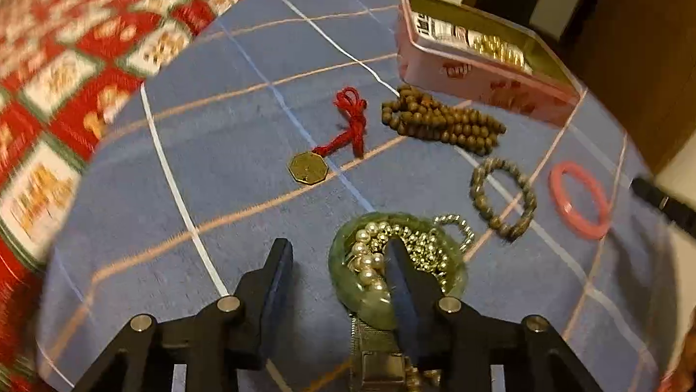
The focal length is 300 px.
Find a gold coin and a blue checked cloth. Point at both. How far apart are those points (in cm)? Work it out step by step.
Gold coin: pixel (307, 166), depth ≈ 17.8 cm
Blue checked cloth: pixel (245, 100), depth ≈ 20.0 cm
Gap in the image plane ≈ 6.6 cm
Depth gap = 20.0 − 17.8 = 2.2 cm
Straight-line distance = √(gap in the image plane² + depth gap²) = √(6.6² + 2.2²) = 7.0 cm
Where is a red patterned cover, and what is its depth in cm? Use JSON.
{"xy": [107, 40], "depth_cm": 23.6}
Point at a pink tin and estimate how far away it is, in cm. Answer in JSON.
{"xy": [546, 93], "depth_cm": 23.2}
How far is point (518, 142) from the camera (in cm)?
22.8
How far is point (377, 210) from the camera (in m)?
0.167
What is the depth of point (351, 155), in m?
0.190
